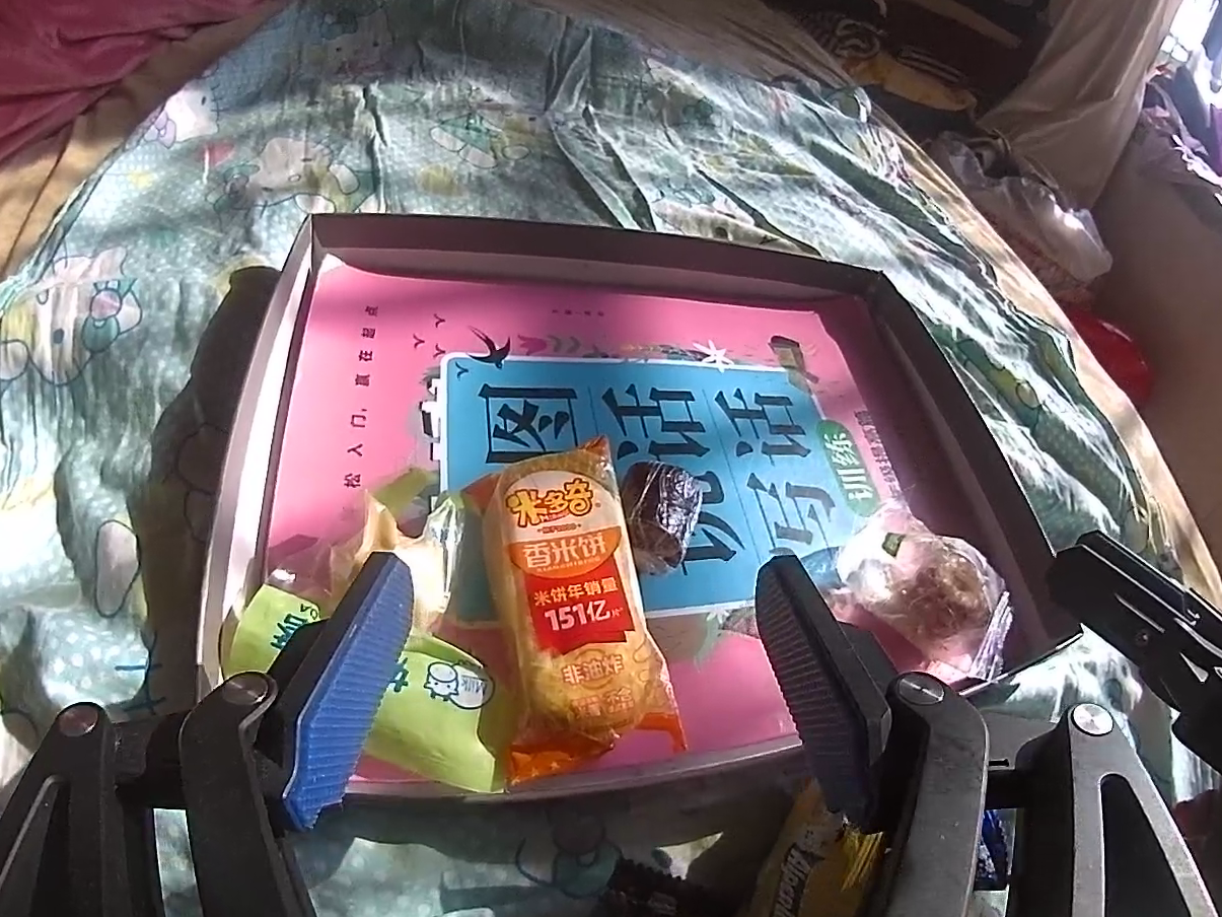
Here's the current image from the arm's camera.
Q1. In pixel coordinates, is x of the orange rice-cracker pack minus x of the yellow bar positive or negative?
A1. negative

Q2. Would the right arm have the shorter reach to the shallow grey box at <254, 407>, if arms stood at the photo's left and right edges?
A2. no

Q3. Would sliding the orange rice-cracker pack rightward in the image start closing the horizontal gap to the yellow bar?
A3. yes

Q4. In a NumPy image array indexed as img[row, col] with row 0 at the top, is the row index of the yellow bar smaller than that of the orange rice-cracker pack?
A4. no

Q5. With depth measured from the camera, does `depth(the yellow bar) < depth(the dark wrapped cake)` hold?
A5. yes

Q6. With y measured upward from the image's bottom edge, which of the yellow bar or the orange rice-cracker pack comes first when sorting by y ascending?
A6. the yellow bar

